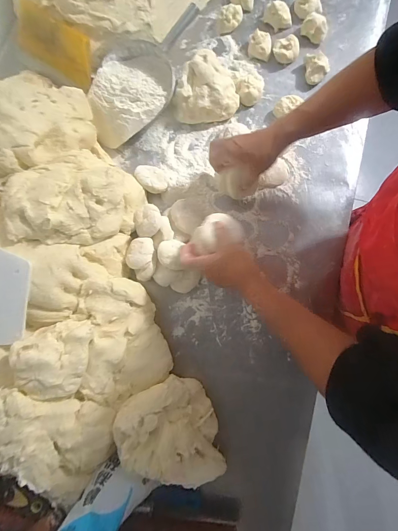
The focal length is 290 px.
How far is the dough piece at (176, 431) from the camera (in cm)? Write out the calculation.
Endpoints: (171, 374), (171, 485)
True size ≈ 17.2 cm
Size in the image = 485 − 374 = 111 px
Depth = focal length × true size / size in the image = 290 × 17.2 / 111 = 44.9 cm
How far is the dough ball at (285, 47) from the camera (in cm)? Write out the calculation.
Endpoints: (287, 35), (287, 65)
True size ≈ 6.1 cm
Size in the image = 65 − 35 = 30 px
Depth = focal length × true size / size in the image = 290 × 6.1 / 30 = 59.0 cm
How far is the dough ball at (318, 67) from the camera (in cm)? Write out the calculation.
Endpoints: (315, 51), (315, 86)
True size ≈ 6.9 cm
Size in the image = 86 − 51 = 35 px
Depth = focal length × true size / size in the image = 290 × 6.9 / 35 = 57.2 cm
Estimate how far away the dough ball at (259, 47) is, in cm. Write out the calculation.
Endpoints: (258, 28), (258, 61)
True size ≈ 6.8 cm
Size in the image = 61 − 28 = 33 px
Depth = focal length × true size / size in the image = 290 × 6.8 / 33 = 59.8 cm
